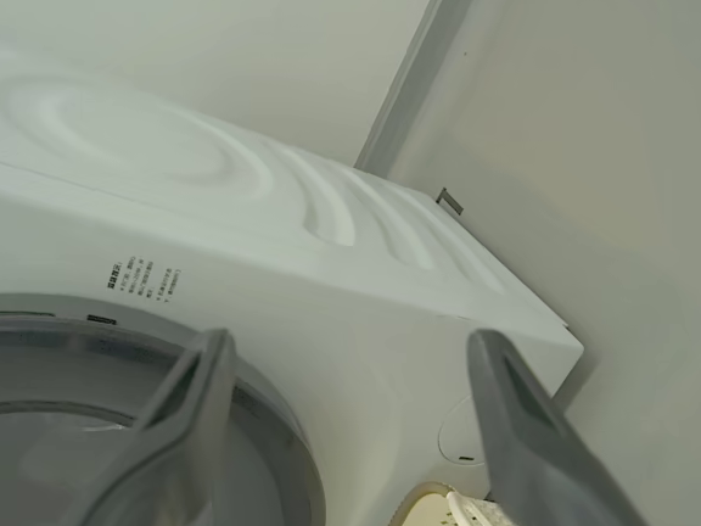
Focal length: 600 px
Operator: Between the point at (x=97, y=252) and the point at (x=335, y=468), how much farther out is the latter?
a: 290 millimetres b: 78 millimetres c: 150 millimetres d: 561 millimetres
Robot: c
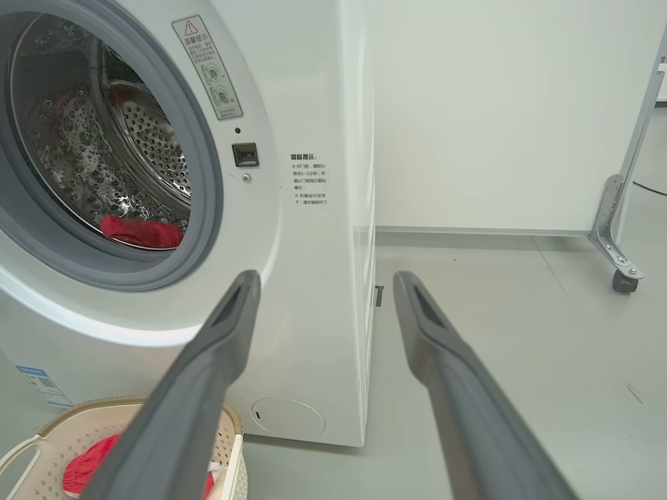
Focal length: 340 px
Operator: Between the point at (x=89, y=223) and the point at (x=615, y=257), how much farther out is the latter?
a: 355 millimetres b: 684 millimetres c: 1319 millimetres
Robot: a
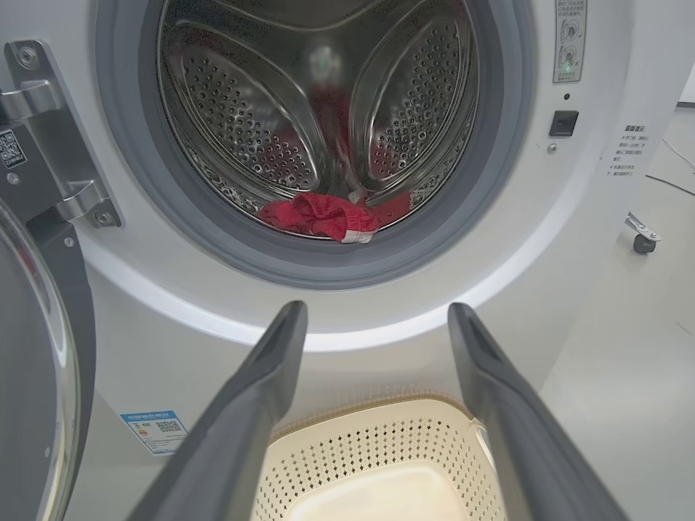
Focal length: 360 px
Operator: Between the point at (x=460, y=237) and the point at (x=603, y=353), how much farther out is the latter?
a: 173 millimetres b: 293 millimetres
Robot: b
